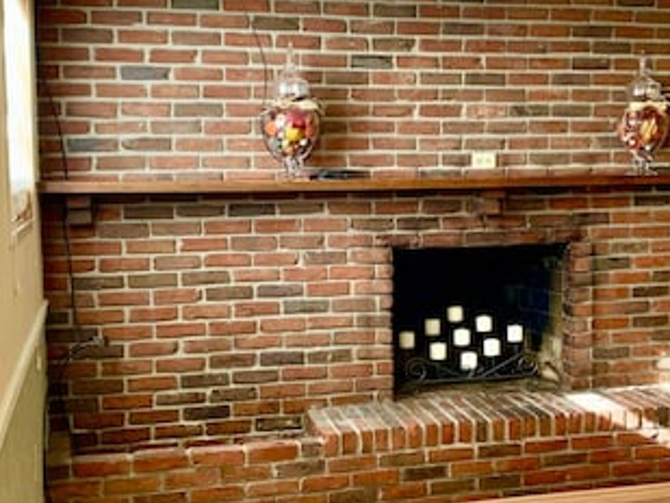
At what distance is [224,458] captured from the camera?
141 inches

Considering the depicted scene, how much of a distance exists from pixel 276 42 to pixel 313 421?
62.1 inches

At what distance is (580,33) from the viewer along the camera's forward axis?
13.3 feet

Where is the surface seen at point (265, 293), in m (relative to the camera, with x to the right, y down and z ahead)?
(-0.29, 0.18, 3.89)

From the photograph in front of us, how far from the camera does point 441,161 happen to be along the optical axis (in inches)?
157

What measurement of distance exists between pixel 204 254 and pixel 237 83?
721mm

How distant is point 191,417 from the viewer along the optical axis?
3889 mm

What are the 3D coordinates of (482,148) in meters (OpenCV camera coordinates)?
(0.66, -0.46, 4.04)

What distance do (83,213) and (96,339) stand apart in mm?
516

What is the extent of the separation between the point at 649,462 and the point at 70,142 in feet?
9.10

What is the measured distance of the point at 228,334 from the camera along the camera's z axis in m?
3.88

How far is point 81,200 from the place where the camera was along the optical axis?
366 centimetres

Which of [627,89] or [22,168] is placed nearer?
[22,168]

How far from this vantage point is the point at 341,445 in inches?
143

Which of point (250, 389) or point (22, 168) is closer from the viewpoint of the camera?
point (22, 168)

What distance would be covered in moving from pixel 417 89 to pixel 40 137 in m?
1.56

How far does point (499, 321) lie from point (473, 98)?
117 centimetres

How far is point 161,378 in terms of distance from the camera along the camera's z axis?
12.6 ft

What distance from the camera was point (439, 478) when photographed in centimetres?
373

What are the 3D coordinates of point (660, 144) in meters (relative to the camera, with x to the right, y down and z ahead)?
(1.48, -0.49, 4.07)
